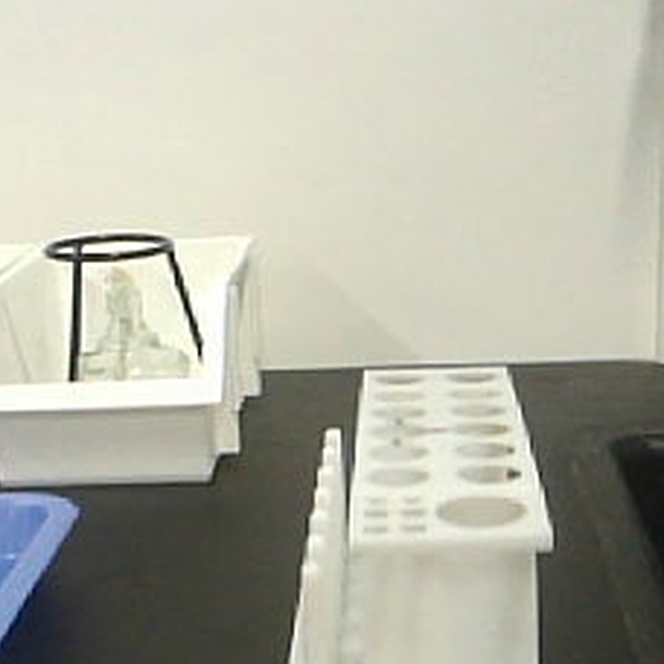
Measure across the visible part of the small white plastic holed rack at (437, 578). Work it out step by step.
Actual span ≈ 8.4 cm
Endpoints: (301, 578), (534, 578)
Span in the image = 534 − 301 = 233 px
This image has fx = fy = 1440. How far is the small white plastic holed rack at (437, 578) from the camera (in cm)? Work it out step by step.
Depth = focal length × actual span / span in the image = 1440 × 8.4 / 233 = 51.9 cm
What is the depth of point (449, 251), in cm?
105.6
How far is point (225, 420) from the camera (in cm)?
86.0
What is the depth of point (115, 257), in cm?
86.4
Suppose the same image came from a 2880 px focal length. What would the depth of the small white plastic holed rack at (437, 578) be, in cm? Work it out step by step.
Depth = focal length × actual span / span in the image = 2880 × 8.4 / 233 = 103.8 cm
